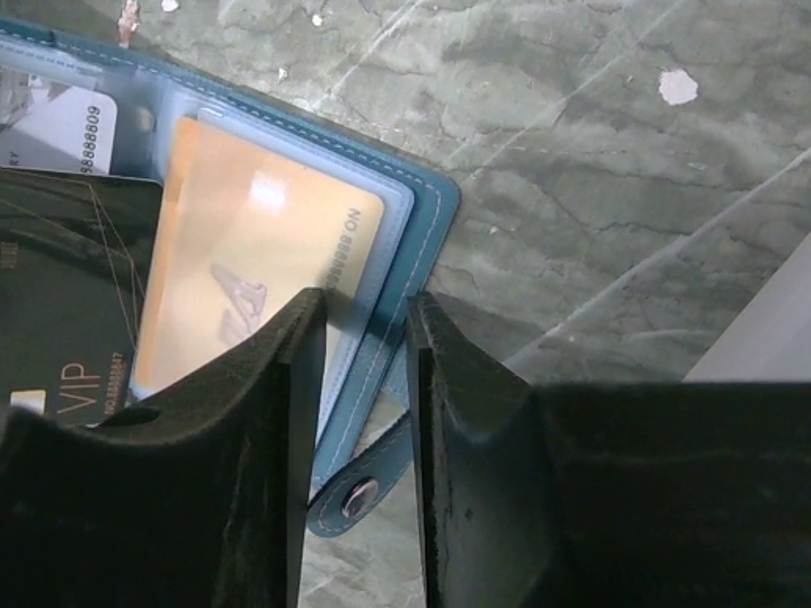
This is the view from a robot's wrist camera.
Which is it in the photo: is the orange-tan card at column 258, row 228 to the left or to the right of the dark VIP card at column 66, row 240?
Right.
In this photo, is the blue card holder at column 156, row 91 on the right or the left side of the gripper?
Left.
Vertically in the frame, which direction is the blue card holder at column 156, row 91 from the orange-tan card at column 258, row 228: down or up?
Up.
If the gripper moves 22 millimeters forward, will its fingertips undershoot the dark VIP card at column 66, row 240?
No.
